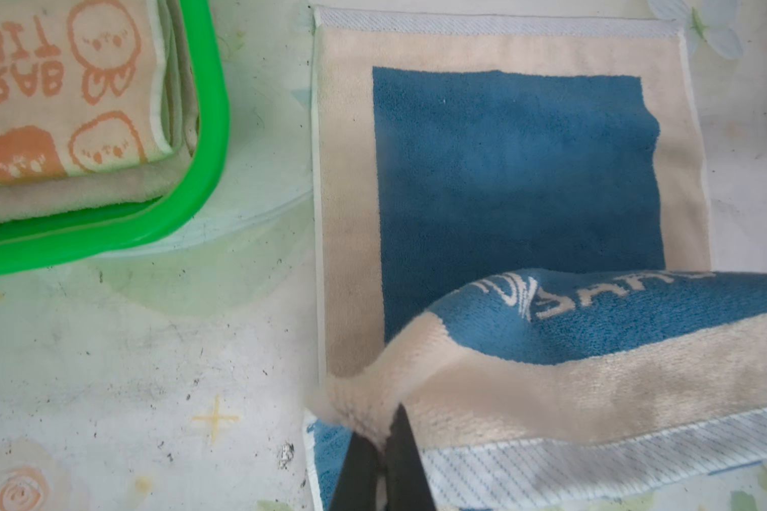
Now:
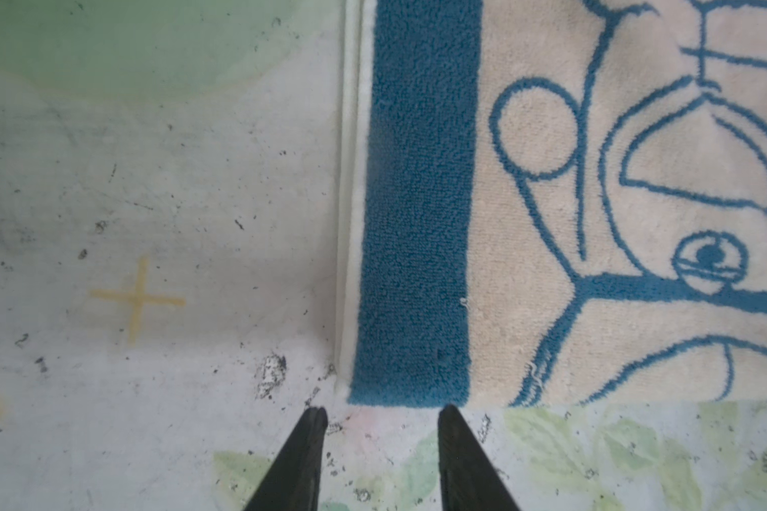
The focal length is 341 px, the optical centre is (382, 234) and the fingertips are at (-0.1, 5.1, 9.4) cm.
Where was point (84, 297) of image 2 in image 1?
[189, 420]
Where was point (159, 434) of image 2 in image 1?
[228, 492]
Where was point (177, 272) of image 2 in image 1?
[234, 402]
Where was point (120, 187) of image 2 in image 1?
[205, 360]
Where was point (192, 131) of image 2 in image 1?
[239, 326]
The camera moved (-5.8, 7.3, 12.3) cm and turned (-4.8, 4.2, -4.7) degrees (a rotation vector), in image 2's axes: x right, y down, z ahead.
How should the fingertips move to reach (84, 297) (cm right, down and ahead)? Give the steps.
Match in image 1: (189, 420)
Lens distortion: small, but non-square pixels can throw off triangulation
Depth ~ 13.1 cm
Right of the camera = (x - centre x) * depth / focal length = (84 - 382) * 13.1 / 341 = -11.4 cm
Down from the camera = (y - centre y) * depth / focal length = (297 - 234) * 13.1 / 341 = 2.4 cm
Offset = (right, down, depth) - fingertips = (-11.4, 2.4, 13.1) - (-0.1, 5.1, 9.4) = (-11.3, -2.7, 3.7) cm
Is that point where the fingertips would close? no
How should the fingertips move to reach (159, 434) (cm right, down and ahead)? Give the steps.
Match in image 1: (228, 492)
Lens distortion: small, but non-square pixels can throw off triangulation
Depth ~ 13.6 cm
Right of the camera ~ -8.9 cm
Down from the camera ~ 7.5 cm
Offset = (right, down, depth) - fingertips = (-8.9, 7.5, 13.6) - (-0.1, 5.1, 9.4) = (-8.8, 2.4, 4.2) cm
Is that point where the fingertips would close? no
